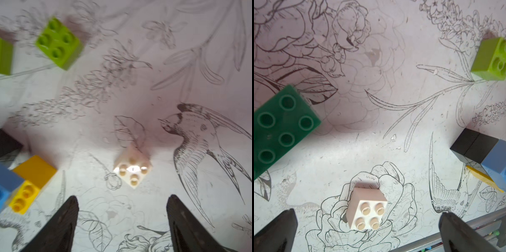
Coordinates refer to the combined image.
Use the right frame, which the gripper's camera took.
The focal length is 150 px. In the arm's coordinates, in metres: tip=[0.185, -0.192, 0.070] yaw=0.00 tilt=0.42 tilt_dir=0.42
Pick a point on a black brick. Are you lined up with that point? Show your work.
Black brick: at (472, 146)
Going straight down, the gripper lands at: (345, 170)
Error right in the image ≈ 0.142 m
Error up in the image ≈ 0.011 m
Image right, in the arm's axes = (cos(yaw), sin(yaw)) = (cos(0.00), sin(0.00)) = (1.000, 0.000)
Image up, in the arm's axes = (-sin(yaw), cos(yaw)) = (0.000, 1.000)
Move = error right × image right + error up × image up = 0.142 × (1.000, 0.000) + 0.011 × (0.000, 1.000) = (0.142, 0.011) m
New position = tip + move = (0.185, -0.192) + (0.142, 0.011) = (0.327, -0.181) m
Length of the move = √(0.142² + 0.011²) = 0.142 m
Lined up (within 0.02 m)? 0.142 ≥ 0.02, so no
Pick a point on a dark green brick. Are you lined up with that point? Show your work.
Dark green brick: at (264, 134)
Going straight down, the gripper lands at: (345, 170)
Error right in the image ≈ -0.055 m
Error up in the image ≈ 0.048 m
Image right, in the arm's axes = (cos(yaw), sin(yaw)) = (cos(0.00), sin(0.00)) = (1.000, 0.000)
Image up, in the arm's axes = (-sin(yaw), cos(yaw)) = (0.000, 1.000)
Move = error right × image right + error up × image up = -0.055 × (1.000, 0.000) + 0.048 × (0.000, 1.000) = (-0.055, 0.048) m
New position = tip + move = (0.185, -0.192) + (-0.055, 0.048) = (0.130, -0.144) m
Length of the move = √((-0.055)² + 0.048²) = 0.073 m
Lined up (within 0.02 m)? 0.073 ≥ 0.02, so no
